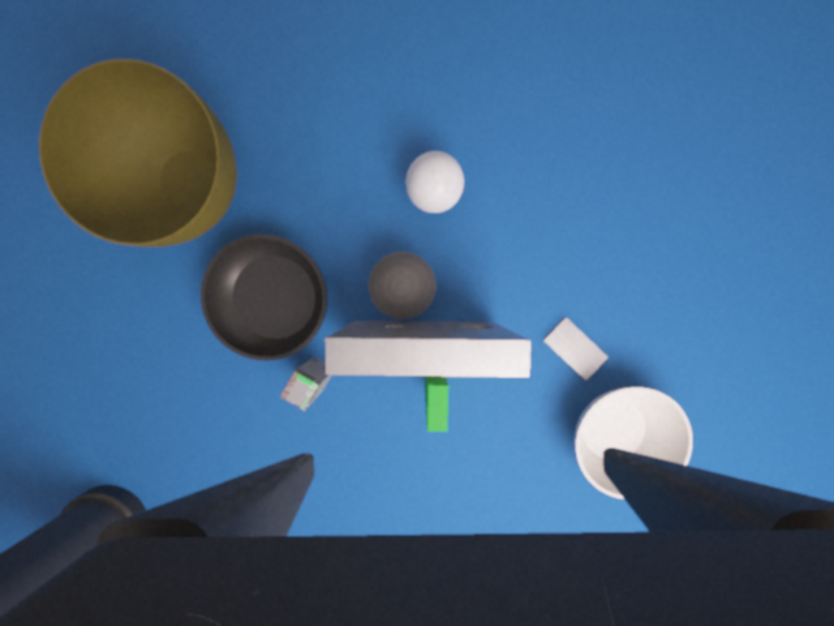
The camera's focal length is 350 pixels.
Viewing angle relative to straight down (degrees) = 5°
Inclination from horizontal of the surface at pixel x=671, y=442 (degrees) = 62°
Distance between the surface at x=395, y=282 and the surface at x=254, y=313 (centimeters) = 17 cm
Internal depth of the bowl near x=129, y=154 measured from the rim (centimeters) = 8 cm
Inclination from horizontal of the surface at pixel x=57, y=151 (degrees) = 87°
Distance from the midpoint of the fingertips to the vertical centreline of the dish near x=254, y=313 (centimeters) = 18 cm
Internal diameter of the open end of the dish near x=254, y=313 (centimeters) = 12 cm
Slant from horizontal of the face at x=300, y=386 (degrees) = 0°
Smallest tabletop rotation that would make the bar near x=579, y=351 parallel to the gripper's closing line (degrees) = 44°
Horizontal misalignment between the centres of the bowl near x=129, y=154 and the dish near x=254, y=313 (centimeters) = 15 cm
